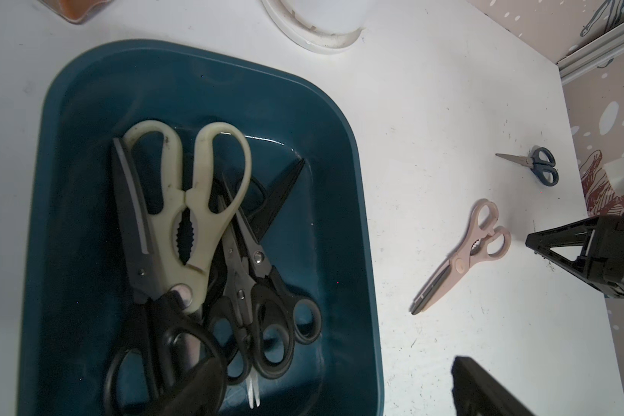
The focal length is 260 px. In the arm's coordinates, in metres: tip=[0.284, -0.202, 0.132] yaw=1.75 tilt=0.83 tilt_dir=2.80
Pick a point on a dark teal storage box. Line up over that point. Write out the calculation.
Dark teal storage box: at (133, 81)
Where the gripper would land: (271, 329)
Offset right in the picture ≈ -0.092 m
Offset up in the picture ≈ 0.135 m
Picture right, in the arm's axes = (cos(yaw), sin(yaw)) = (cos(1.75), sin(1.75)) = (-0.178, 0.984)
Picture up, in the arm's axes = (-sin(yaw), cos(yaw)) = (-0.984, -0.178)
Move = offset right × picture right + offset up × picture up = -0.092 × (-0.178, 0.984) + 0.135 × (-0.984, -0.178) = (-0.116, -0.115) m
New position = tip + move = (0.284, -0.202) + (-0.116, -0.115) = (0.168, -0.317) m
Distance to move = √((-0.116)² + (-0.115)²) = 0.163 m
Lined up before the move (within 0.02 m)? 0.163 ≥ 0.02, so no
